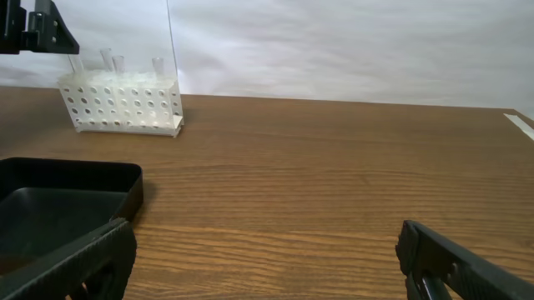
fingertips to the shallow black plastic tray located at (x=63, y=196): 35 centimetres
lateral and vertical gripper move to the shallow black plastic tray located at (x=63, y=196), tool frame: left by 26 centimetres, down by 14 centimetres
